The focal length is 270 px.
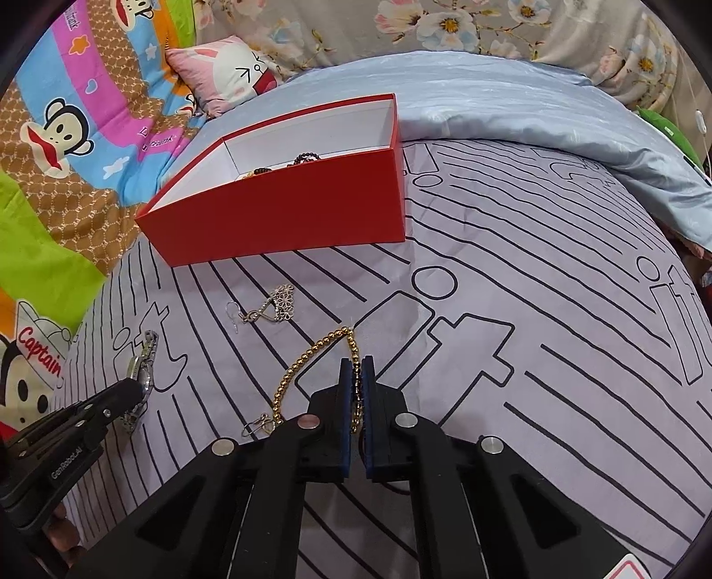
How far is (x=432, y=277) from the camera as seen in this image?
156 millimetres

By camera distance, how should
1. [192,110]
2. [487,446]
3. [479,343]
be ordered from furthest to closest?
[192,110] > [479,343] > [487,446]

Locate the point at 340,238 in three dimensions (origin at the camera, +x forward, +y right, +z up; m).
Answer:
(0.184, -0.012, 0.042)

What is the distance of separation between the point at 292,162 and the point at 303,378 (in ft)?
0.928

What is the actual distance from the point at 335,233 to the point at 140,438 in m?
0.199

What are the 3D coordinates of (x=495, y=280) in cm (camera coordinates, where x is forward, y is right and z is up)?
(14.5, 8.0, 1.1)

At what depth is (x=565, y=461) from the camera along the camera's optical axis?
0.260 ft

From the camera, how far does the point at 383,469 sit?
0.210ft

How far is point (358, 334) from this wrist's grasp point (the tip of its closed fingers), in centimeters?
2.3

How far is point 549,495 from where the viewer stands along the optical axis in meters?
0.041

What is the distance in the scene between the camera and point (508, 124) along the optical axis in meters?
0.236

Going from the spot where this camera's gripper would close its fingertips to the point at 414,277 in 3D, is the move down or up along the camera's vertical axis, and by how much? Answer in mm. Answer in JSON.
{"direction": "up", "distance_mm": 49}

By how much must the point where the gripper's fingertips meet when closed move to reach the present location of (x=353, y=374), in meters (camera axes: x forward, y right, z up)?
(-0.013, -0.003, 0.004)

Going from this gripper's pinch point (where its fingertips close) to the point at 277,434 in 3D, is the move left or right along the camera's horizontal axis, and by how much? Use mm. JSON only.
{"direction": "left", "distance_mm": 24}

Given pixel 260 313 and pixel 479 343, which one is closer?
pixel 479 343

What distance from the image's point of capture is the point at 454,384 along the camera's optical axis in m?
0.117

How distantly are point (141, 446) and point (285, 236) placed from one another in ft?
0.599

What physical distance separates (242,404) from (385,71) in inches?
33.35

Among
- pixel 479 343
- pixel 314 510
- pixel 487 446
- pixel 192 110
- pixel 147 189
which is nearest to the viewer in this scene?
pixel 487 446

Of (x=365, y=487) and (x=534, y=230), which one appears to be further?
(x=534, y=230)

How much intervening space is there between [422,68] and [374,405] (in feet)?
2.793

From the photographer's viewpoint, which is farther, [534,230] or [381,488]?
[534,230]

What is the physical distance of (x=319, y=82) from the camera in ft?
1.984

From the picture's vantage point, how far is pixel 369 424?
0.261 feet

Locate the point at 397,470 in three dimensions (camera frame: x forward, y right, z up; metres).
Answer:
(0.065, 0.011, -0.047)

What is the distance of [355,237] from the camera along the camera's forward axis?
0.181m

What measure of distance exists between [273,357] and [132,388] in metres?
0.113
